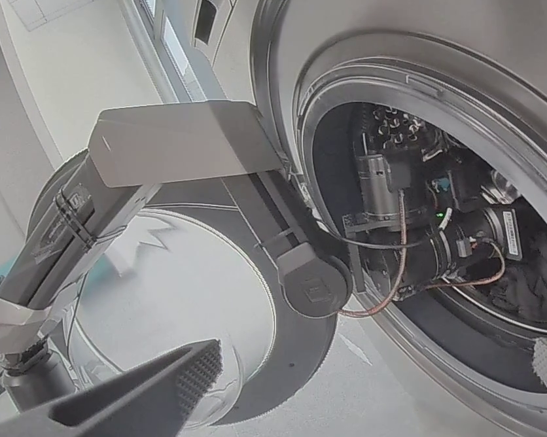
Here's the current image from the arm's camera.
The distance between the lens and the surface at <192, 26> is 385 millimeters.
The distance separating the surface at <402, 4> and the surface at <503, 100> is roughly 59 millimeters.
In camera coordinates, the surface at <162, 275> has a depth of 446 millimeters.
The surface at <254, 188> is farther from the camera than the surface at <402, 4> by 149 millimeters.
distance from the surface at <162, 275> to the surface at <387, 389> is roughly 554 millimeters
